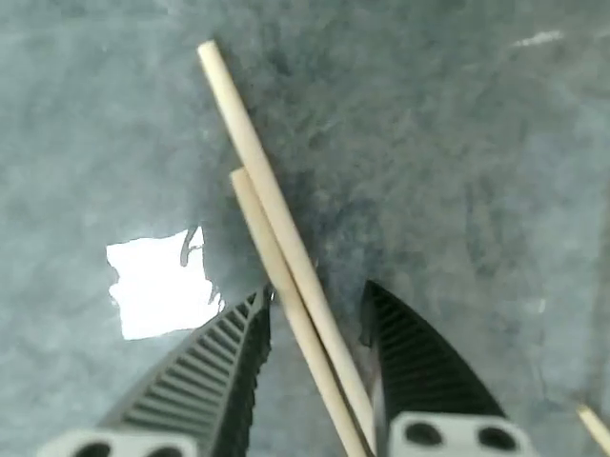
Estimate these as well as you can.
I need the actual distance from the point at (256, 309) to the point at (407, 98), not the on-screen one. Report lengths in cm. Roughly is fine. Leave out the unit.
6
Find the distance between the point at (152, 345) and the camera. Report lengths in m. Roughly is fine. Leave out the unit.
0.13
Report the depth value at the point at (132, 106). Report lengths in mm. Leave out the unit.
102
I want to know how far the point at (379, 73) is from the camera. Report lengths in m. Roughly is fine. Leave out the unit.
0.10
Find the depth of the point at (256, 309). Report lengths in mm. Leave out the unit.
110
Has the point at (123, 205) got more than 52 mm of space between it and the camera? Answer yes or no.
yes
